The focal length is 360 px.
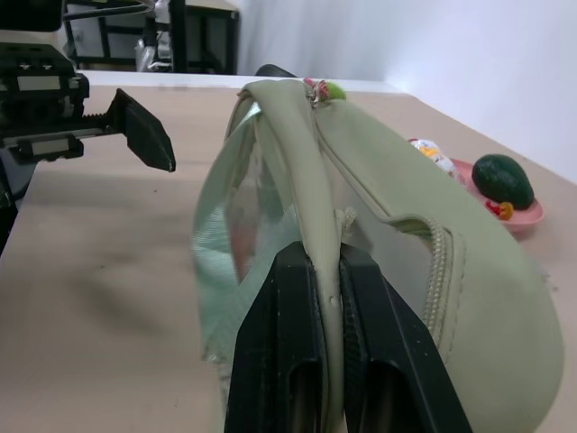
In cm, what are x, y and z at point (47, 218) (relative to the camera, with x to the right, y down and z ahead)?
(-22.7, 0.3, 33.9)

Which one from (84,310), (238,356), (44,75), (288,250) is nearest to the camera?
(238,356)

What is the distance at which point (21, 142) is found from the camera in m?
0.199

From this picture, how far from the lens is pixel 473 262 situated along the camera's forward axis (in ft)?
0.276

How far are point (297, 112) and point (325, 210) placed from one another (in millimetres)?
53

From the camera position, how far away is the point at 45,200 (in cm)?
36.2

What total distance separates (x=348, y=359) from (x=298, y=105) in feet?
0.313

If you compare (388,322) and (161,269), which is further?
(161,269)

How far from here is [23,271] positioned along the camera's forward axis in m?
0.284

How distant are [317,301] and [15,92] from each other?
0.672 ft

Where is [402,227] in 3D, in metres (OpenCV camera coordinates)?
(0.033, 0.003, 0.099)

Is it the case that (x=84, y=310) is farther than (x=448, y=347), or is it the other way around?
(x=84, y=310)

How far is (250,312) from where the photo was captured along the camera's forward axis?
6.9 centimetres

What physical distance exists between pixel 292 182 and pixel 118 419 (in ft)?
0.618

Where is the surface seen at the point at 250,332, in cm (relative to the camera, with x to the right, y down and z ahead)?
(-0.6, 2.1, 6.5)

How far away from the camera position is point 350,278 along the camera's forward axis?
7.4cm

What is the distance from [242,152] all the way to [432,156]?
0.354 m

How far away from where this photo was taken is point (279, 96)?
14.1 cm

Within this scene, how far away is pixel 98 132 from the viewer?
0.757 ft

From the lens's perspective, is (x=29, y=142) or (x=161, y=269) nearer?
(x=29, y=142)

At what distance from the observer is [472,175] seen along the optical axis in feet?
1.669

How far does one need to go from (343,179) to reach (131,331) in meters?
0.207

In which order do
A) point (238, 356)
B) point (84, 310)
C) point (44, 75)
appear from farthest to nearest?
point (84, 310), point (44, 75), point (238, 356)
